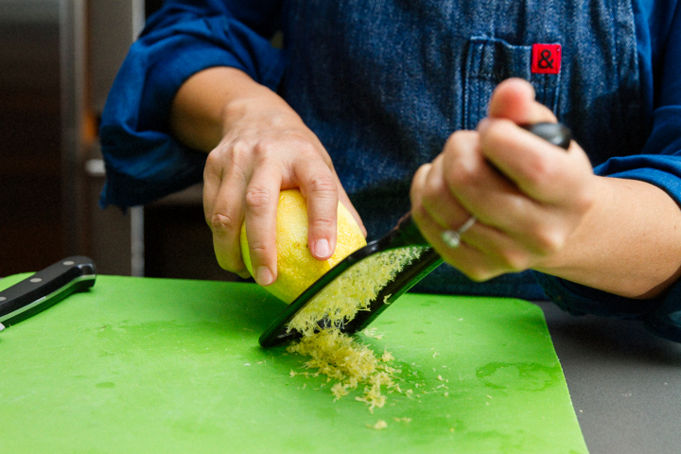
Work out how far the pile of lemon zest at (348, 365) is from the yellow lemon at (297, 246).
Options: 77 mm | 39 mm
77 mm
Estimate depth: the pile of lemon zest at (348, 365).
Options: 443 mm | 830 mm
443 mm
